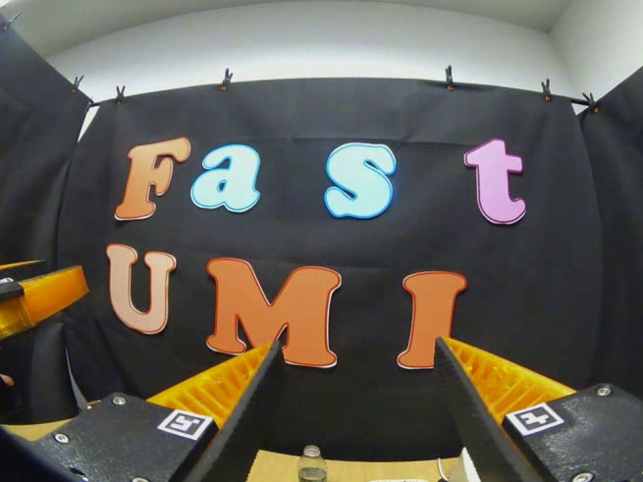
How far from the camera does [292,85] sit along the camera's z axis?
2.662 ft

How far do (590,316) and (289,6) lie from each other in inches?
88.52

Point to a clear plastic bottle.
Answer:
(312, 472)

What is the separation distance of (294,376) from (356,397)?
15.8cm

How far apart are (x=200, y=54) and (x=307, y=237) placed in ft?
4.685

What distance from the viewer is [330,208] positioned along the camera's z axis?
753 mm

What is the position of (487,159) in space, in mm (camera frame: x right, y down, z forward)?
(409, -228, 703)

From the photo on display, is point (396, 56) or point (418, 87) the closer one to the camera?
point (418, 87)

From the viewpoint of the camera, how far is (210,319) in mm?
760

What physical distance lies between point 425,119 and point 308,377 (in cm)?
78.4

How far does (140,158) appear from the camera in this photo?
0.860 metres

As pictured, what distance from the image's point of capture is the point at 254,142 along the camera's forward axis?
0.808 meters

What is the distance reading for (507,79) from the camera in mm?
1314

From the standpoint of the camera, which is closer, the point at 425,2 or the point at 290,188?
the point at 290,188

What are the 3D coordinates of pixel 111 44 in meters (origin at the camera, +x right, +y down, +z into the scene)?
(-1.513, -1.499, 1.470)

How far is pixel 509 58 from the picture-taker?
4.321 ft

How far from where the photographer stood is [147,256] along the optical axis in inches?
31.63

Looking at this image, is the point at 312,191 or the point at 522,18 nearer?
the point at 312,191
